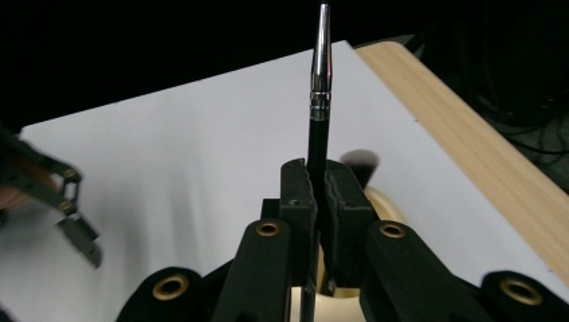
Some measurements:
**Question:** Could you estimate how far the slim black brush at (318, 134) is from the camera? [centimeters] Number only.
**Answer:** 9.3

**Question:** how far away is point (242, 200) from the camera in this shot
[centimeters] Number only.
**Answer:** 31.9

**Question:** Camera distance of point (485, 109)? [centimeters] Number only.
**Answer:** 124.0

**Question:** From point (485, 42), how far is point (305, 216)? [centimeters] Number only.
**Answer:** 138.9

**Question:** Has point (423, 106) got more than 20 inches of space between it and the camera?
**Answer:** no

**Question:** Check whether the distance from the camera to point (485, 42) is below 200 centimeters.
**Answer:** yes

